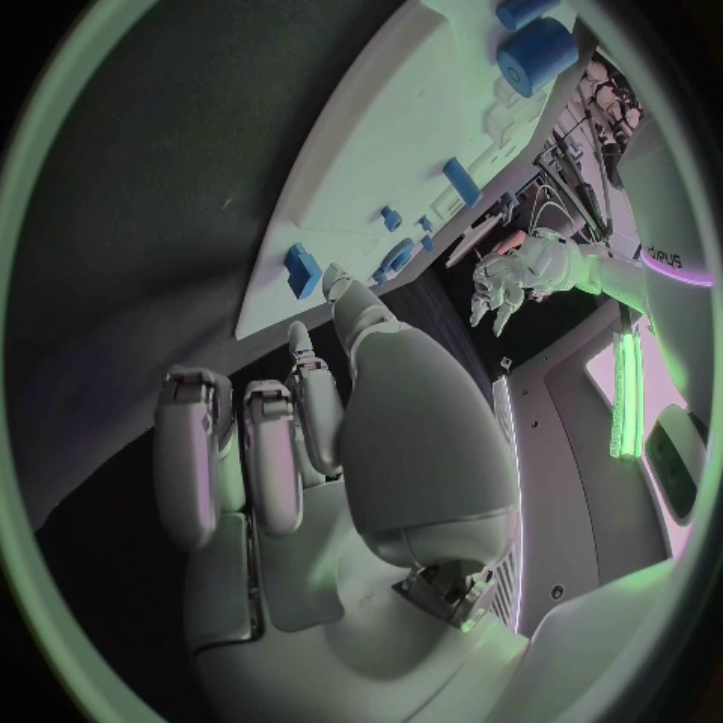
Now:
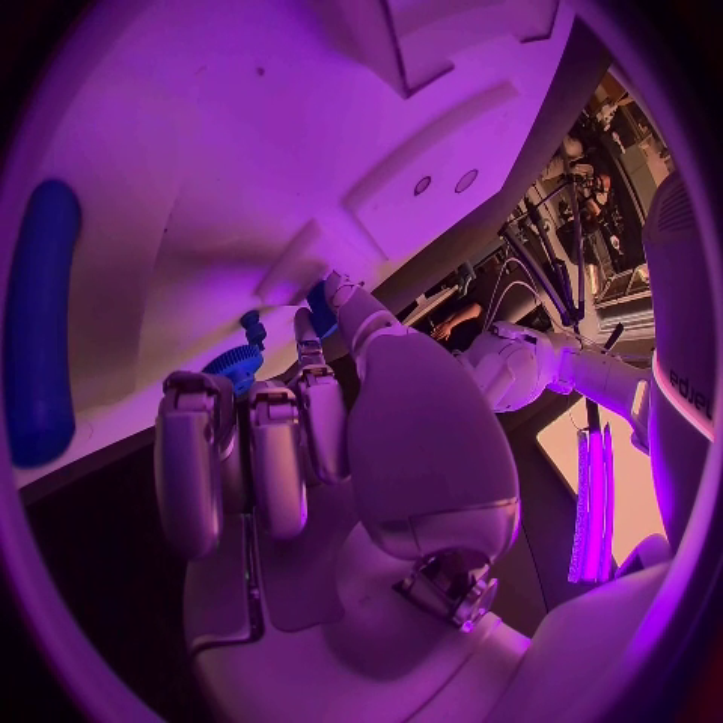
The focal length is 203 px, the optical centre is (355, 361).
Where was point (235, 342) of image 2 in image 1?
[405, 236]
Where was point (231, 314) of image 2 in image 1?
[417, 216]
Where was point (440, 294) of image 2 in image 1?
[486, 223]
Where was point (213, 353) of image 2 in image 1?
[398, 239]
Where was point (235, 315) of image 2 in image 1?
[417, 218]
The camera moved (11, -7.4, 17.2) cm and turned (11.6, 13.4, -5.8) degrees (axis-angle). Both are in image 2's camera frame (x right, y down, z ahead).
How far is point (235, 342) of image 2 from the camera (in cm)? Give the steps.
Same point in image 1: (405, 236)
Lens distortion: too large to triangulate
Depth by eye ~ 14.0 cm
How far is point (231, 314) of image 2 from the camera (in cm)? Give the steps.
Same point in image 1: (417, 216)
Lens distortion: too large to triangulate
Depth by eye ~ 10.8 cm
